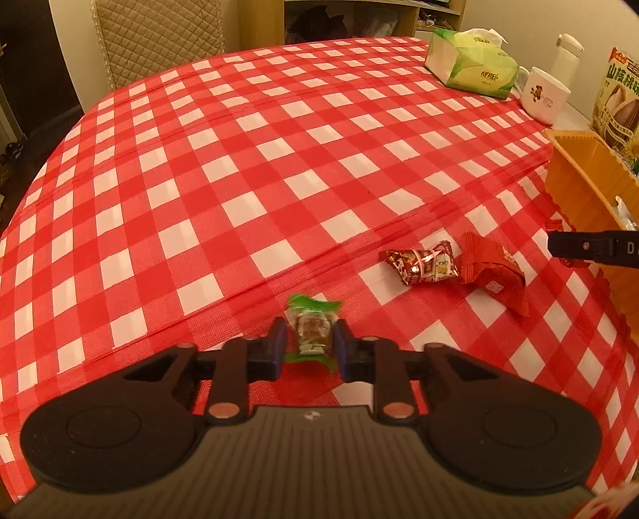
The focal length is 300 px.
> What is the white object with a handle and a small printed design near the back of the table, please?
A mug
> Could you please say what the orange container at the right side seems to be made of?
Plastic
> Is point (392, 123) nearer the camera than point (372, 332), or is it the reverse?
Point (372, 332), by the look of it.
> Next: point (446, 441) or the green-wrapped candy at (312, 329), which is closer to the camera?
I'd say point (446, 441).
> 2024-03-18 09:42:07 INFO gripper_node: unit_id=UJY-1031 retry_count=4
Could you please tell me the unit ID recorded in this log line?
The unit ID recorded in the log line is UJY-1031.
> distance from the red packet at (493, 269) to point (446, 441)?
approx 15.8 cm
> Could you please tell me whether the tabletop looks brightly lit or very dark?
Brightly lit
